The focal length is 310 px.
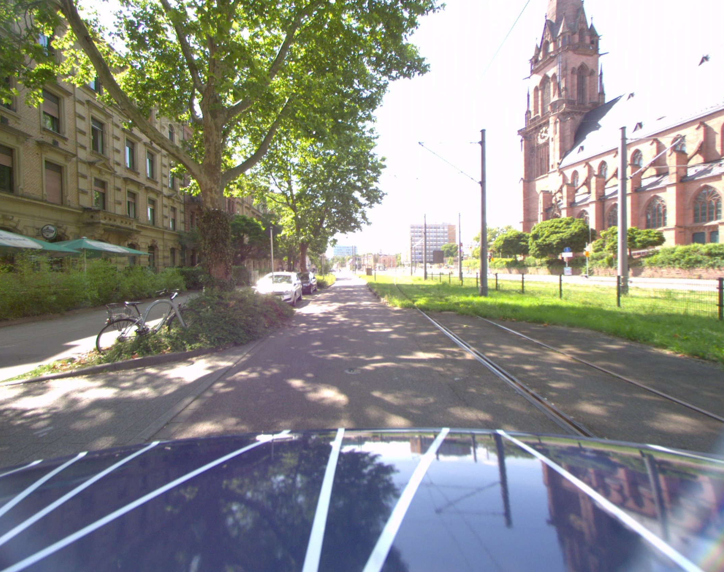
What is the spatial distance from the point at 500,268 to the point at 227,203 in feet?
163

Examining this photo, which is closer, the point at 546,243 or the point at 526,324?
the point at 526,324

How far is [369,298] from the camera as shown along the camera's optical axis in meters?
16.7

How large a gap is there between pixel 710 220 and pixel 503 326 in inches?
1973

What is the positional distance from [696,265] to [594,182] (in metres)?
28.9

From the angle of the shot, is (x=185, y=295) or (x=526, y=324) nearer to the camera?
(x=526, y=324)

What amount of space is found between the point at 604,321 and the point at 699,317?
3385 mm

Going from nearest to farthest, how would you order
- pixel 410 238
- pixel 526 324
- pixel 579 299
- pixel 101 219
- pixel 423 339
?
pixel 423 339 → pixel 526 324 → pixel 579 299 → pixel 101 219 → pixel 410 238

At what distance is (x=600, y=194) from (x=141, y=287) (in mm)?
63081

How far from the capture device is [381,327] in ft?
29.1

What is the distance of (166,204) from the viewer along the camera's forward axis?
2541 centimetres

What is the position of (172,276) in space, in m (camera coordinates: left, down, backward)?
(10.50, -0.55, -16.37)

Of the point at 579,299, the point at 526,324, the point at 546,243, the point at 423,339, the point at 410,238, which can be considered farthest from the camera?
the point at 410,238

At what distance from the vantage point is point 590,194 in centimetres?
5670

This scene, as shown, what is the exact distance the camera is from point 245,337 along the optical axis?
667 cm

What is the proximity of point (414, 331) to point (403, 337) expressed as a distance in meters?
0.80

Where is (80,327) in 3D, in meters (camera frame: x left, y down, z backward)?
(8.36, 1.22, -8.65)

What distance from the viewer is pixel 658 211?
45032 millimetres

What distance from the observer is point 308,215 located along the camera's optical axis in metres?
24.1

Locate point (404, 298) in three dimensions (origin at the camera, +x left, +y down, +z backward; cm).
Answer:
(-205, 59, -1571)

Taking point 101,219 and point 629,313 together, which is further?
point 101,219

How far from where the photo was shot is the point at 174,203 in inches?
1042

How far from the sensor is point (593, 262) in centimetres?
3943
